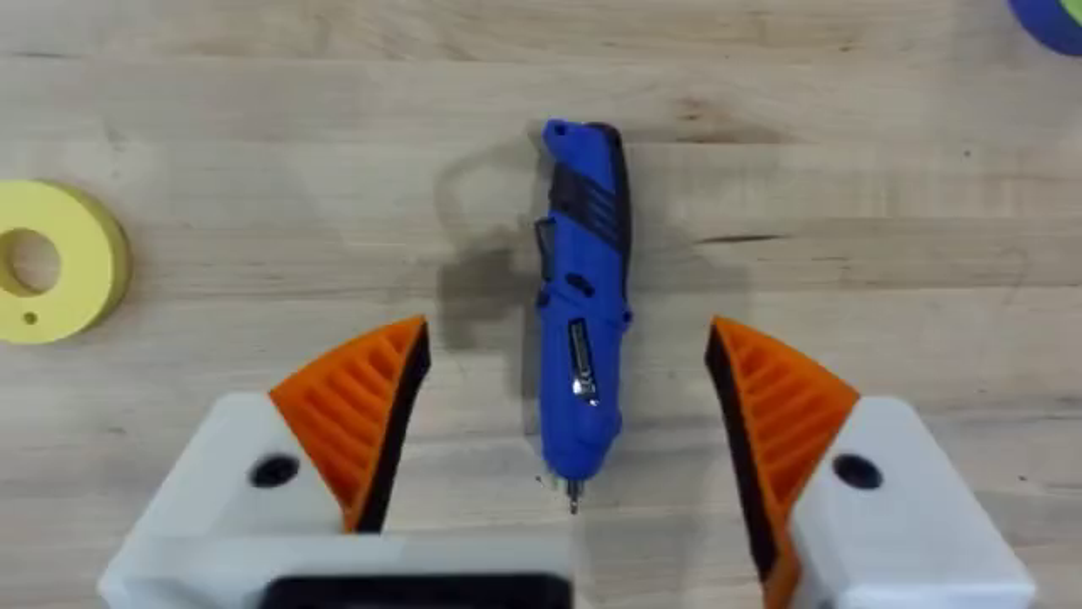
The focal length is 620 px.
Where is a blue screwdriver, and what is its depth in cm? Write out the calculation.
Position in the image: (584, 229)
Opposite edges: (540, 317), (631, 317)
Size in the image = 631 - 540 = 91 px
Actual size ~ 5.2 cm
Distance from the camera = focal length * actual size / size in the image = 620 * 5.2 / 91 = 35.4 cm
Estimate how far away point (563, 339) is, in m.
0.34
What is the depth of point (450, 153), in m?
0.36
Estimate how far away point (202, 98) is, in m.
0.34
